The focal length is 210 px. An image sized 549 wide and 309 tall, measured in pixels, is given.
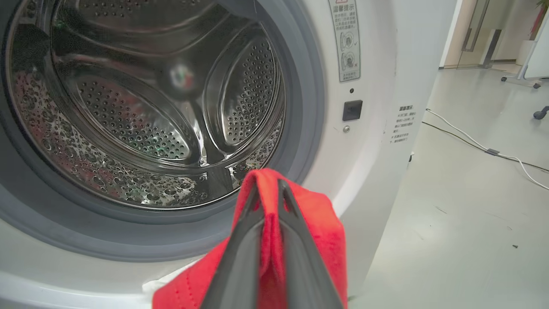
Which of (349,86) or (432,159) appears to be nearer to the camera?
(349,86)

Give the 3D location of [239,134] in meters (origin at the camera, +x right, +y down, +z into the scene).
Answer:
(-0.102, -0.090, 0.603)

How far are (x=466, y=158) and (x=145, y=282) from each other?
4.502 ft

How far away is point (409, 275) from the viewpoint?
0.556m

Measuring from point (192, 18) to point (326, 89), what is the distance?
0.374 metres

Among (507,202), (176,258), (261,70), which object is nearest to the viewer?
(176,258)

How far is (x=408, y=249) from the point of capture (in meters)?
0.621

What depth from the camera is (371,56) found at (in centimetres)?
19.2

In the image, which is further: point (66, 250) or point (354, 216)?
point (354, 216)

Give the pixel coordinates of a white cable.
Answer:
(516, 159)

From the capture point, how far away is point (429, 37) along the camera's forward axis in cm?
18.5

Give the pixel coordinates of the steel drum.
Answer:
[141,116]

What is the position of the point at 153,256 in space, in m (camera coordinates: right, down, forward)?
(-0.146, 0.110, 0.249)

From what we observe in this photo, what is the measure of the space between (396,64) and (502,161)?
4.248 feet

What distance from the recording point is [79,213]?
0.225 meters

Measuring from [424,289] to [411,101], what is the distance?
1.800ft

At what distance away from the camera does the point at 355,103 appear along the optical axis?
21.6 centimetres

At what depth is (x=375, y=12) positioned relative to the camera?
0.172 m

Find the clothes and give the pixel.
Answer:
(317,223)

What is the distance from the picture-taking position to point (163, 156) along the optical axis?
56.2 centimetres
